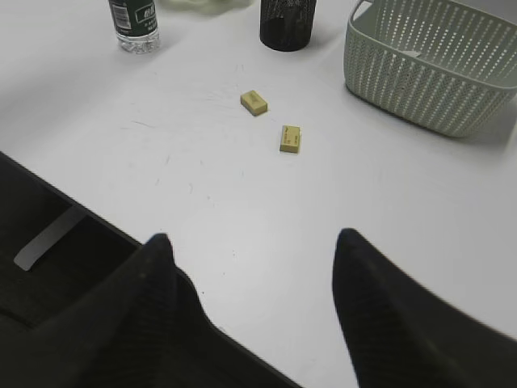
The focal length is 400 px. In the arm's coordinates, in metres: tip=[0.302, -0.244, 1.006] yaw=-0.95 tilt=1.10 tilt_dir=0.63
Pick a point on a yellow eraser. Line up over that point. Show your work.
Yellow eraser: pixel (254, 103)
Going straight down, the gripper lands: below the picture
Error right in the picture: about 0.003 m
Error up in the picture: about 0.322 m
Picture right, in the arm's axes = (cos(yaw), sin(yaw)) = (cos(-0.95), sin(-0.95)) = (0.582, -0.813)
Picture up, in the arm's axes = (-sin(yaw), cos(yaw)) = (0.813, 0.582)
Move = error right * picture right + error up * picture up = 0.003 * (0.582, -0.813) + 0.322 * (0.813, 0.582) = (0.264, 0.185) m
Target = tip + move = (0.302, -0.244) + (0.264, 0.185) = (0.566, -0.059) m
Length of the move = sqrt(0.264^2 + 0.185^2) = 0.322 m
Lined up before moving (within 0.02 m)? 0.322 >= 0.02, so no
